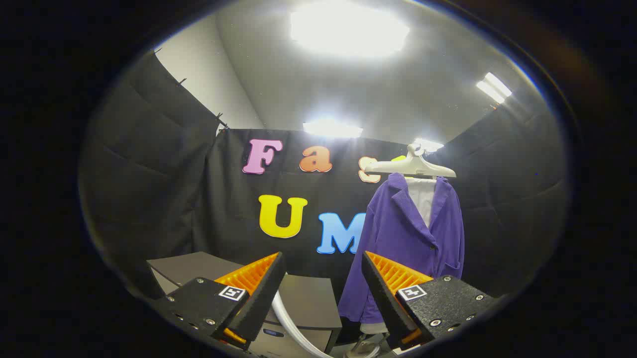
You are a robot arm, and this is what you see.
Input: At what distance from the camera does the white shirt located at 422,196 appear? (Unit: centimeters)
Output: 47 centimeters.
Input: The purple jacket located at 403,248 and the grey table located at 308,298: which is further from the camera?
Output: The purple jacket.
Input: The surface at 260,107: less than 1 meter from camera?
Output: Nope.
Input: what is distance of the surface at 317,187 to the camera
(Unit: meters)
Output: 1.08 meters.
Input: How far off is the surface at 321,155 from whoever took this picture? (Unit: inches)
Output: 46 inches.
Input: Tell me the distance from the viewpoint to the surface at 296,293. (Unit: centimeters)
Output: 34 centimeters.
